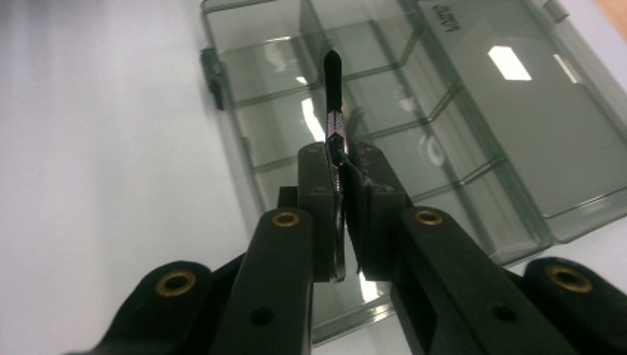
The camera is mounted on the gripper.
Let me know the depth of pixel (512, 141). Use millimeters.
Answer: That's 220 millimeters.
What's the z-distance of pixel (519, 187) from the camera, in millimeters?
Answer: About 168 millimeters.
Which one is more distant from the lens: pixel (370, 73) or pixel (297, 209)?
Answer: Pixel (370, 73).
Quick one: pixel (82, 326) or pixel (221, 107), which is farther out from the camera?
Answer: Pixel (221, 107) lies farther out.
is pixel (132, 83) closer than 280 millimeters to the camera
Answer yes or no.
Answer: Yes
